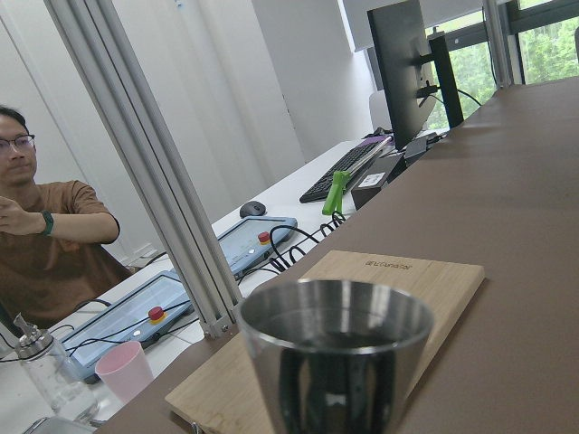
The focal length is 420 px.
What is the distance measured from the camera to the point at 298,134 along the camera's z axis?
98.18 inches

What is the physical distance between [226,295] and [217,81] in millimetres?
2198

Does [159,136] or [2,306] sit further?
[2,306]

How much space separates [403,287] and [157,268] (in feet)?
2.80

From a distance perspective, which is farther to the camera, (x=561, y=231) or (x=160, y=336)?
(x=160, y=336)

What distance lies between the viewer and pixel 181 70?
2.68m

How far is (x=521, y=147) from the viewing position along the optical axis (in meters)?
0.85

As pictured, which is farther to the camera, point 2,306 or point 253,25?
point 253,25

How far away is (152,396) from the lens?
0.51 metres

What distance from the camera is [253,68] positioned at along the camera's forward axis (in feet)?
7.93

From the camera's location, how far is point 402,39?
1045 millimetres

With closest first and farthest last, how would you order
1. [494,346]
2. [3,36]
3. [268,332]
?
[268,332] → [494,346] → [3,36]

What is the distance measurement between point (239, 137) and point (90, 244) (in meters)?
1.45

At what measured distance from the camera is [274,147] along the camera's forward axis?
261.9 centimetres

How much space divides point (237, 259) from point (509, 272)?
24.47 inches

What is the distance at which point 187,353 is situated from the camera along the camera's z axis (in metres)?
0.56

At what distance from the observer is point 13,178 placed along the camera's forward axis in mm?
1268

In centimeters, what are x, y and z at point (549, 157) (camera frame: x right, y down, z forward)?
(47.0, -11.2, 76.0)

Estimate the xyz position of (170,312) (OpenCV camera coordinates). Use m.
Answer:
(-0.245, 0.191, 0.862)

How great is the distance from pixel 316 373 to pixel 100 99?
44.0 centimetres

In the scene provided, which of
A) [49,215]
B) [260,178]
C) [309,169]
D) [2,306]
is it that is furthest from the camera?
[260,178]

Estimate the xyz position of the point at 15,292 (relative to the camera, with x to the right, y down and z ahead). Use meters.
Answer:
(-0.841, 0.225, 1.286)

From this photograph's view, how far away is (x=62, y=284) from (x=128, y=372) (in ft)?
2.75
